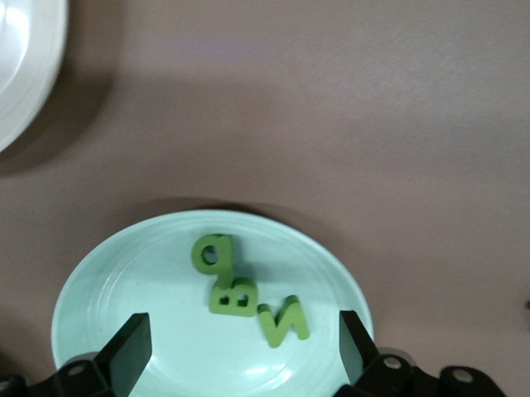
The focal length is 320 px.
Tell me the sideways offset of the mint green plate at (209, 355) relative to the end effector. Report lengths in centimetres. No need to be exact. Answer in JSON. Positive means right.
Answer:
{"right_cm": -3}
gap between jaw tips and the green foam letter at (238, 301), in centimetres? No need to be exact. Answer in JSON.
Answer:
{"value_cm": 4}
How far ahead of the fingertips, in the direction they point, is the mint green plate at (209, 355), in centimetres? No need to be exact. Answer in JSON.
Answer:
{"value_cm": 6}
